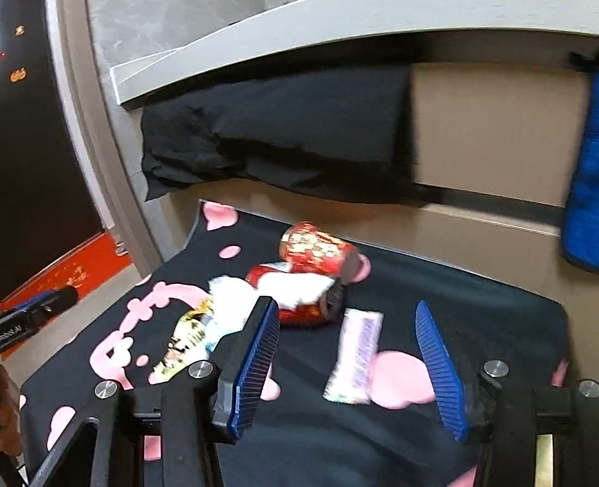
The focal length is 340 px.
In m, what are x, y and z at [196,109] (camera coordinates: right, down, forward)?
(-0.172, -0.211, 0.495)

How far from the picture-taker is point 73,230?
6.180ft

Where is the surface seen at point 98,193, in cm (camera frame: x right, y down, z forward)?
(-132.4, -29.0, 189.1)

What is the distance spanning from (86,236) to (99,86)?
1.615 meters

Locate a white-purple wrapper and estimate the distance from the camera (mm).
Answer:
(357, 353), 317 mm

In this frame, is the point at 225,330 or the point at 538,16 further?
the point at 225,330

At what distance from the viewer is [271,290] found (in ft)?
1.138

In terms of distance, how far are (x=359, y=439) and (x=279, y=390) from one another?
97 millimetres

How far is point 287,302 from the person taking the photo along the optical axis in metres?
0.333

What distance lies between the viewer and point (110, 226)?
2010 millimetres

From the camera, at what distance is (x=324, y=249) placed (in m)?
0.401

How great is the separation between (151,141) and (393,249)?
571 mm

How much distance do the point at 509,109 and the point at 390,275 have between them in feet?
0.782

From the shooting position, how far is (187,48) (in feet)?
1.428

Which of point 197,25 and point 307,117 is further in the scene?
point 197,25

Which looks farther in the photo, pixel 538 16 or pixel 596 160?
pixel 596 160

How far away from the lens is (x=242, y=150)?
443 mm

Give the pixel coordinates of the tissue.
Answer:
(294, 288)

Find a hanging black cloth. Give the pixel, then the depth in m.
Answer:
(283,130), 0.362 m

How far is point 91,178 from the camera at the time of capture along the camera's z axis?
1.817 meters
